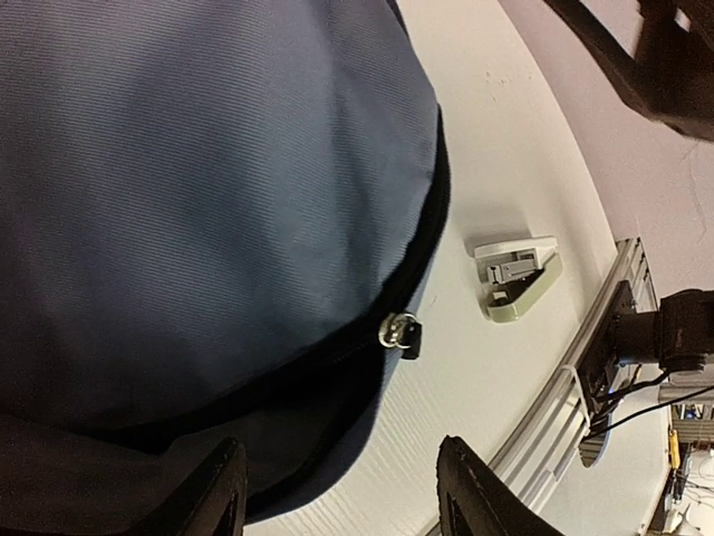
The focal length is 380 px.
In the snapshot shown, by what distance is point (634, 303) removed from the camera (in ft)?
1.404

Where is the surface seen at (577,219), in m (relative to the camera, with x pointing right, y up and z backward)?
(0.284, 0.051, -0.409)

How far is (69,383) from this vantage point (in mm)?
116

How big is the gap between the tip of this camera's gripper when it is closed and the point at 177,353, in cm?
7.9

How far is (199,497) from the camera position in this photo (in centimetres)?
6.2

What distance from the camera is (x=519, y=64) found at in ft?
1.347

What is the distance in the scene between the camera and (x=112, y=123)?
100 millimetres

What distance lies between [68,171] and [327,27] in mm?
101

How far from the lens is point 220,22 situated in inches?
4.03

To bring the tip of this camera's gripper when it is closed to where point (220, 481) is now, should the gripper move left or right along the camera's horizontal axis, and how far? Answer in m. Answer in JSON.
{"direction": "left", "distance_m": 0.028}

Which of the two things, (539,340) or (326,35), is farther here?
(539,340)

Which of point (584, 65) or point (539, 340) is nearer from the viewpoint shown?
point (539, 340)

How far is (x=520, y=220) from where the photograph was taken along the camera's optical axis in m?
0.339

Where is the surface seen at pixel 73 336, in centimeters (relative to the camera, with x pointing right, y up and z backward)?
(-10.1, -2.8, -11.3)

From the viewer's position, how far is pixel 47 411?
0.111 metres

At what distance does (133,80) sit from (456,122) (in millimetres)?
280

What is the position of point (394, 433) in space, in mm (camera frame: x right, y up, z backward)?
(31, -113, -230)

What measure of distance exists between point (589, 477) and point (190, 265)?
490 mm

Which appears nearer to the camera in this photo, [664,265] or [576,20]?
[576,20]

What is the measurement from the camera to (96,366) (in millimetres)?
121

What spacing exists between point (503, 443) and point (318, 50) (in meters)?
0.317

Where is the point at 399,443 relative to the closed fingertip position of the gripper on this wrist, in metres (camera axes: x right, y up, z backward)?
(0.034, -0.069, -0.137)

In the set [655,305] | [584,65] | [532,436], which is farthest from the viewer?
[655,305]

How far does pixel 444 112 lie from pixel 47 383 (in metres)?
0.333

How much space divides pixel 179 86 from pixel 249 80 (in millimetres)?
23

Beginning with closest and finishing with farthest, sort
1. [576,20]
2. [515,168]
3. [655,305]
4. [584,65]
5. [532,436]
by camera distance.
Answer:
[576,20]
[532,436]
[515,168]
[584,65]
[655,305]

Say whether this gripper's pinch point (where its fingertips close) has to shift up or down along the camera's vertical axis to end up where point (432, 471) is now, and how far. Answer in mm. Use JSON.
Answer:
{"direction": "down", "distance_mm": 100}
